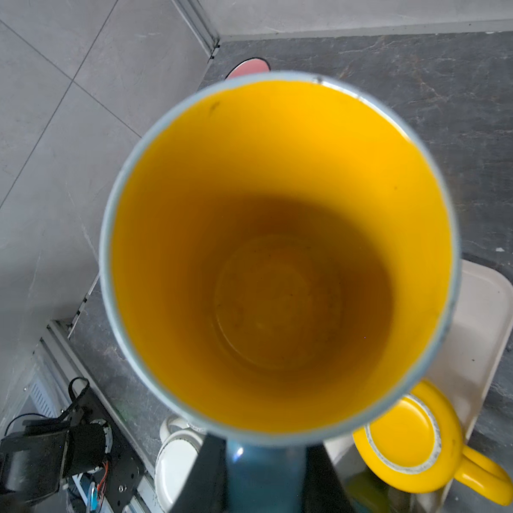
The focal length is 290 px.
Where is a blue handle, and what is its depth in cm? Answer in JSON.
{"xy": [265, 471], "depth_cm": 6.5}
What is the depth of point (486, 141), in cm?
33.9
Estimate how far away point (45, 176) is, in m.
0.558
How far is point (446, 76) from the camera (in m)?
0.385
